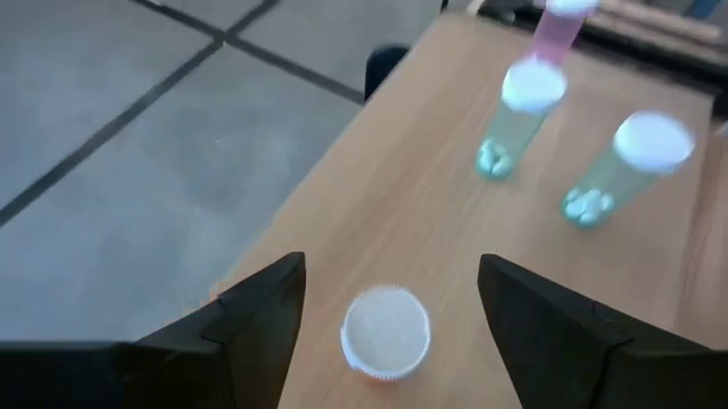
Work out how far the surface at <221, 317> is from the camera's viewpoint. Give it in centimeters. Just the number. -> 6.6
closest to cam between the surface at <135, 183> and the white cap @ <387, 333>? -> white cap @ <387, 333>
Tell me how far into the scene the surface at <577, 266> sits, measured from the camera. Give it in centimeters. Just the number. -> 18.4
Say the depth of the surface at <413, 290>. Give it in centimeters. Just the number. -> 17.8
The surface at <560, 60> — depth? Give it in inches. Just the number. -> 9.2
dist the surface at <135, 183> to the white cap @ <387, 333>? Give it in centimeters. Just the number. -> 150.7
